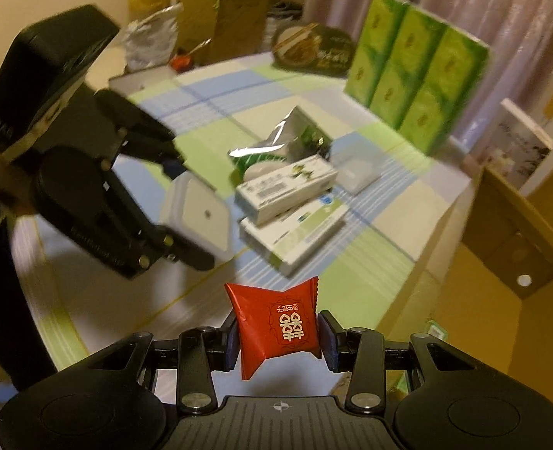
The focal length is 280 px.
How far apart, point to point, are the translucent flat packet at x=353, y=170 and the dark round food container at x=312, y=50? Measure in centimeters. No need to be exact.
36 cm
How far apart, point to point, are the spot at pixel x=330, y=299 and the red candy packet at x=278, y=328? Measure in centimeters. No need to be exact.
18 cm
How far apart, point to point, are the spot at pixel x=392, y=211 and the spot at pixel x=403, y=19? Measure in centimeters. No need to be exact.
36 cm
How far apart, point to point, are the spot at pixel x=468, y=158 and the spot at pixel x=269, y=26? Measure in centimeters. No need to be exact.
122 cm
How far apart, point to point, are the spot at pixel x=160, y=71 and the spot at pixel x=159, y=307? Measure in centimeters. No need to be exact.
94 cm
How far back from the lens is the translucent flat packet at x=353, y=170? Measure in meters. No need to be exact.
0.42 m
